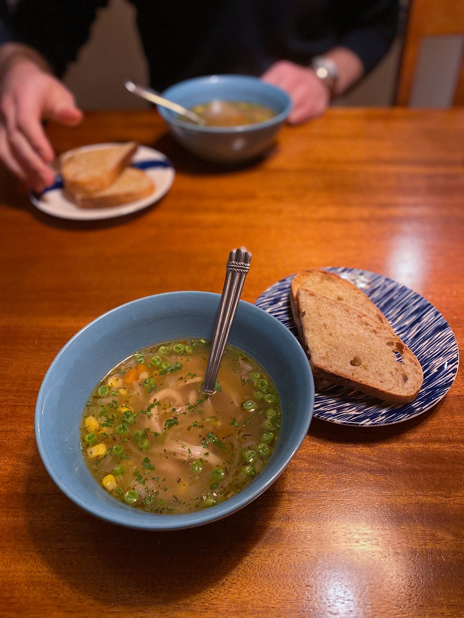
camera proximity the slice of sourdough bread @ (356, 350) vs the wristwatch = The slice of sourdough bread.
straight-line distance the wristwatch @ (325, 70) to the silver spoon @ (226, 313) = 515 millimeters.
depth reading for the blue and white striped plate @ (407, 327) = 436 millimeters.
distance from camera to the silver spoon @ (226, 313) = 390 millimeters.
